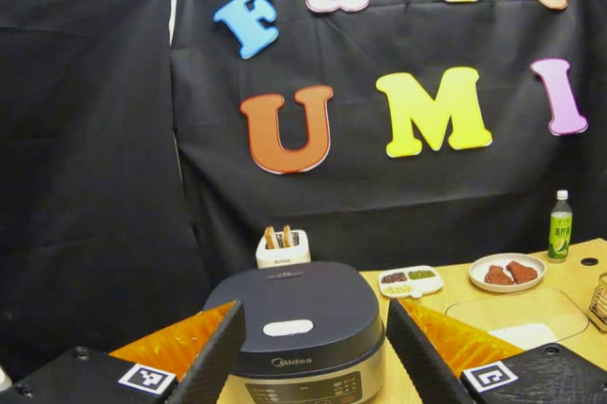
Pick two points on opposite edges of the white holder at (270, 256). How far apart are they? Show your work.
Real size ≈ 11.7 cm
Edge pixels: (255, 251), (309, 245)
Size in pixels = sqrt((309 - 255)^2 + (251 - 245)^2) = 54 px
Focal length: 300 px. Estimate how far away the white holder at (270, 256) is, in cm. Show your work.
Distance from the camera = focal length * real size / size in pixels = 300 * 11.7 / 54 = 65.0 cm
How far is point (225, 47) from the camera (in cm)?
96.2
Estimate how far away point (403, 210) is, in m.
0.887
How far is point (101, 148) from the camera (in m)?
0.716
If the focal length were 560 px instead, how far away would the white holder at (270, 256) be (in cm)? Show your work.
Distance from the camera = focal length * real size / size in pixels = 560 * 11.7 / 54 = 121.3 cm
